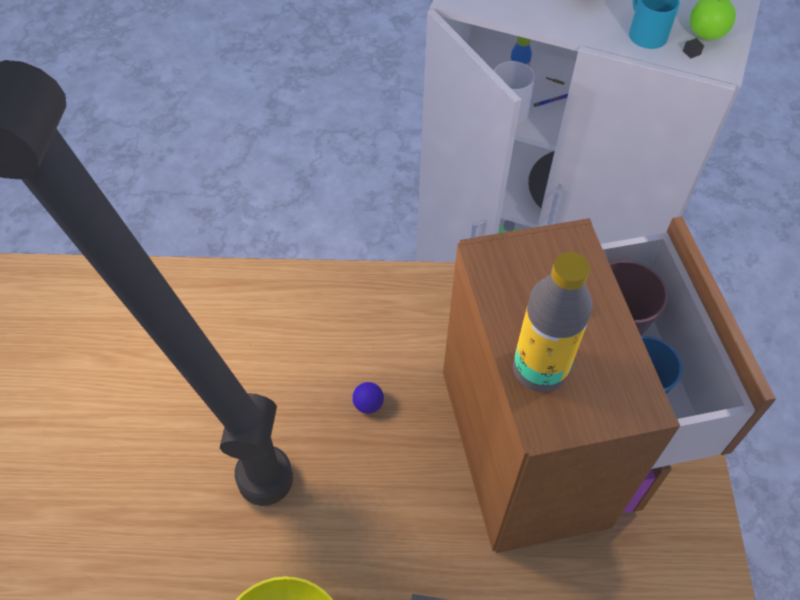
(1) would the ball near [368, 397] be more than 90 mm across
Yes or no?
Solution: no
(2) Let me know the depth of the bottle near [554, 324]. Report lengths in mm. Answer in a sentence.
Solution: Its depth is about 736 mm.
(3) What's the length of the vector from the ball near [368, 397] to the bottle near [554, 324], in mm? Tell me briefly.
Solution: Around 436 mm.
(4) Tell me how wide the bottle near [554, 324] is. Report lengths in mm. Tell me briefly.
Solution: Around 52 mm, I'd say.
